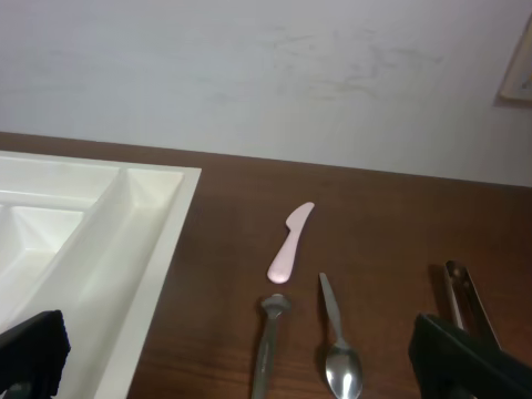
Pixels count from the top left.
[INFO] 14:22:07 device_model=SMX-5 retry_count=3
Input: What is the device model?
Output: The device model is SMX-5.
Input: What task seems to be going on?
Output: Sorting cutlery into a tray
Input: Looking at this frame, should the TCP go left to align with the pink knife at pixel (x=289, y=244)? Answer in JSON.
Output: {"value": false}
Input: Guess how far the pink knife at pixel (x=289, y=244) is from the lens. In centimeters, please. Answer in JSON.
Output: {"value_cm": 40.8}
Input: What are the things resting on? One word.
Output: Table
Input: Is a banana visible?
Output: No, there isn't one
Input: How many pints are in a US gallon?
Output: 8 pints
